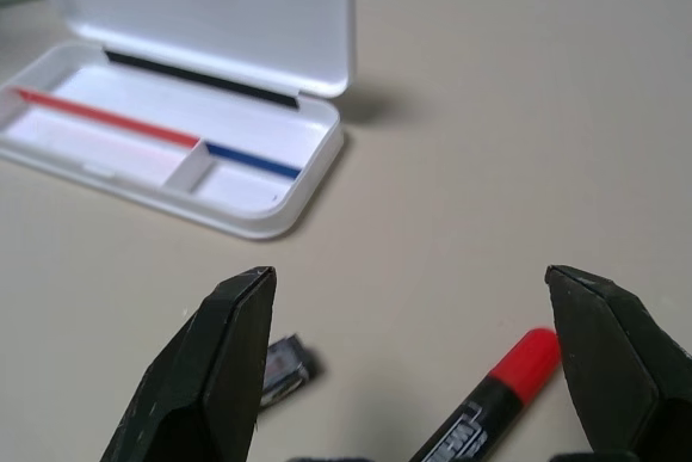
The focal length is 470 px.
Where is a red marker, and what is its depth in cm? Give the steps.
Position in the image: (494, 405)
Endpoints: (471, 392), (509, 426)
Span in the image = √((509 − 471)² + (426 − 392)²) = 51 px
Actual span ≈ 1.7 cm
Depth = focal length × actual span ÷ span in the image = 470 × 1.7 ÷ 51 = 15.7 cm
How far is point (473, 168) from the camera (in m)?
0.240
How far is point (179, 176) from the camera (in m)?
0.234
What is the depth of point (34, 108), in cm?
27.9
